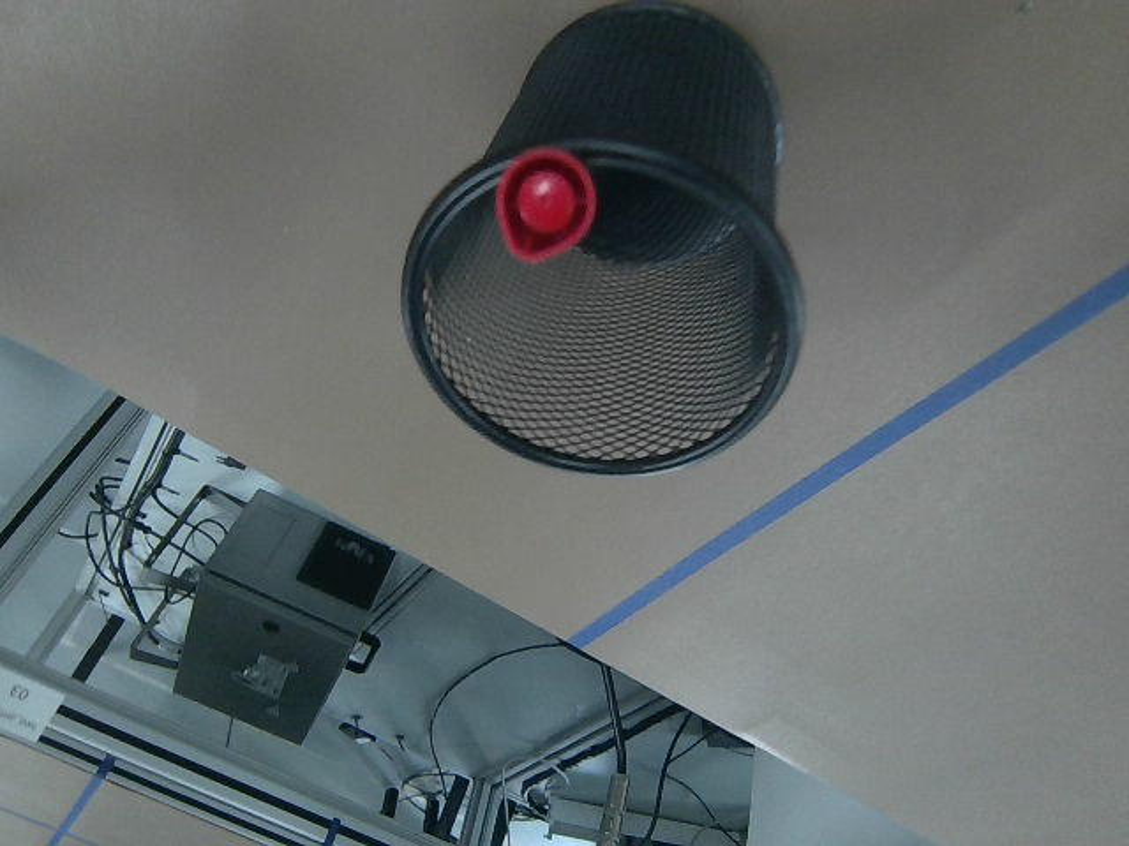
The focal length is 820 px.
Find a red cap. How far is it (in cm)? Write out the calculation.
Location: (547, 192)
Edges: (545, 148), (545, 259)
Size in the image = 259 − 148 = 111 px
Real size ≈ 2.1 cm
Distance = focal length × real size ÷ size in the image = 820 × 2.1 ÷ 111 = 15.5 cm
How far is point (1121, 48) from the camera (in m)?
0.216
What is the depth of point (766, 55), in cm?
23.3
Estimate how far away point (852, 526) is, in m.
0.354
